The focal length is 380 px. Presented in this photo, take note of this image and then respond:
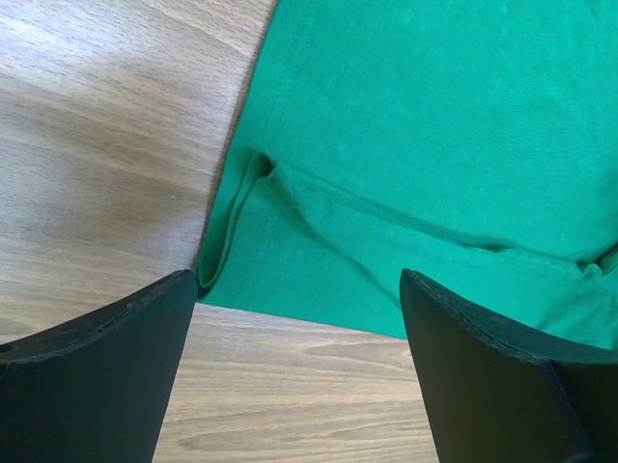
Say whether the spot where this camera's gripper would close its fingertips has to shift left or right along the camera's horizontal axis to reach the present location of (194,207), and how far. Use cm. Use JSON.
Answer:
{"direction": "left", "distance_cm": 5.1}

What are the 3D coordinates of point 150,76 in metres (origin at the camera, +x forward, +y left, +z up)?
(0.156, 0.067, 0.067)

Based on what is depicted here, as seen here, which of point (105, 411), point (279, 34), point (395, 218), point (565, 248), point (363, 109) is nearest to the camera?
point (105, 411)

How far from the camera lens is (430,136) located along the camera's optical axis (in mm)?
232

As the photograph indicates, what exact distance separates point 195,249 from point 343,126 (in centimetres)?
10.1

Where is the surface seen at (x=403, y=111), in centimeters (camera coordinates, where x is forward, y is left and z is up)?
(21.7, -5.3, 7.2)

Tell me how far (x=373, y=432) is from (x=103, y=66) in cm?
30.7

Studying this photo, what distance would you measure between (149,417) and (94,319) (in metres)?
0.037

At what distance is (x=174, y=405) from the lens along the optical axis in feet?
0.699

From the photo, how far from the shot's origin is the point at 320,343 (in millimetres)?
248

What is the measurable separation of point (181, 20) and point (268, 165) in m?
0.072

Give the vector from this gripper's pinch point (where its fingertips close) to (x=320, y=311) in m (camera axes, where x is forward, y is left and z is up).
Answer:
(0.083, -0.011, -0.029)

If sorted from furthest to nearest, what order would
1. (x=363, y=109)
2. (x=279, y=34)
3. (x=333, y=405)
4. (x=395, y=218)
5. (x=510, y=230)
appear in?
(x=510, y=230) → (x=333, y=405) → (x=395, y=218) → (x=363, y=109) → (x=279, y=34)

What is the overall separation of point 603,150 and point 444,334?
1.052ft

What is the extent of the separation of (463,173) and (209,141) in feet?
0.560

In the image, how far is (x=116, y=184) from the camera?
0.537 ft

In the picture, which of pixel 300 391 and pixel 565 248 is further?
pixel 565 248

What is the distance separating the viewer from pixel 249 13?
0.166 metres

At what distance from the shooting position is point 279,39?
0.569 ft

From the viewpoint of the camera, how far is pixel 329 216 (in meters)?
0.204

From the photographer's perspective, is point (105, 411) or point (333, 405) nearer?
point (105, 411)

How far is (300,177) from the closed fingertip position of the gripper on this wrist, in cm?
6.5

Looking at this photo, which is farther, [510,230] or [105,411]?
[510,230]

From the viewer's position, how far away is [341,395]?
0.274m

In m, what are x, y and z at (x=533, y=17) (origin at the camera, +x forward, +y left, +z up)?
(0.239, -0.142, 0.140)

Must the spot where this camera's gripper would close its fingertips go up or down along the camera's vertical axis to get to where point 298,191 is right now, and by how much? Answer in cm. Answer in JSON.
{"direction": "up", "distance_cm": 3.9}

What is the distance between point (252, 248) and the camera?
0.629 feet
